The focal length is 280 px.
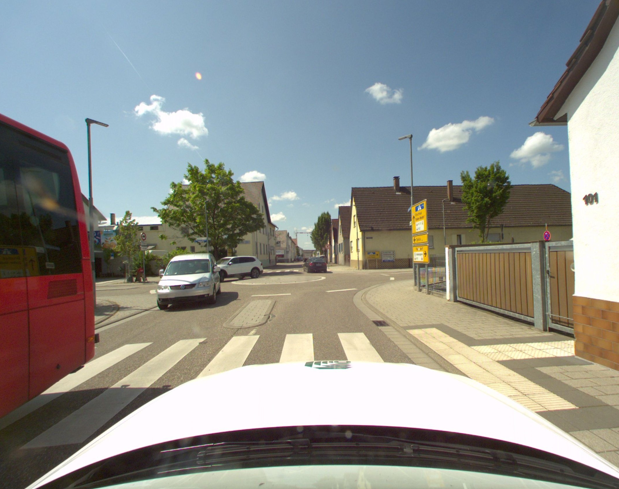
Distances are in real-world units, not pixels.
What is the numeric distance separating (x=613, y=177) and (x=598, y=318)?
1714 millimetres

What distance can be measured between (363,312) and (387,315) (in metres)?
0.65

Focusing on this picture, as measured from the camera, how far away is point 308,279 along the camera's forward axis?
16752 mm

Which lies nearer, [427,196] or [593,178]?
[593,178]

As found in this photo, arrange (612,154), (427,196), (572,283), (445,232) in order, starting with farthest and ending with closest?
(427,196)
(445,232)
(572,283)
(612,154)

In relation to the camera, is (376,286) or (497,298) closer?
(497,298)

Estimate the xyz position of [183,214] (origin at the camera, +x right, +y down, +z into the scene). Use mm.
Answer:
(-11205, -2611, 25981)

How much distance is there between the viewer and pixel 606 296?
325 centimetres

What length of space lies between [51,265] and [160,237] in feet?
79.2

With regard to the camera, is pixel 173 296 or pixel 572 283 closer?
pixel 572 283

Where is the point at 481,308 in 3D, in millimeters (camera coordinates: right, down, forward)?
(4468, 1622, 7006)

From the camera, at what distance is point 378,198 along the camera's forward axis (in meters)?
30.4

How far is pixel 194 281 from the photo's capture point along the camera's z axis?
9.35 metres

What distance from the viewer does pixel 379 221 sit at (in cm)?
2811

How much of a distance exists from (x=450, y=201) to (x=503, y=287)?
27045 millimetres

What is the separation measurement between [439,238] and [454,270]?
2130cm

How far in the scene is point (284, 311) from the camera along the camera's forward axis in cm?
770

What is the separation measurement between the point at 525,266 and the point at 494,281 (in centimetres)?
105

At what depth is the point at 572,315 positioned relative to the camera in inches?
144

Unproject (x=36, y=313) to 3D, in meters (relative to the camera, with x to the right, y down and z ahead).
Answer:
(-2.58, 0.65, 2.79)

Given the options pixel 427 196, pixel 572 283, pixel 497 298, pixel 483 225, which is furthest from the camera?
pixel 427 196

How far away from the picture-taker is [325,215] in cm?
5433

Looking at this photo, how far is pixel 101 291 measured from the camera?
3.67 m
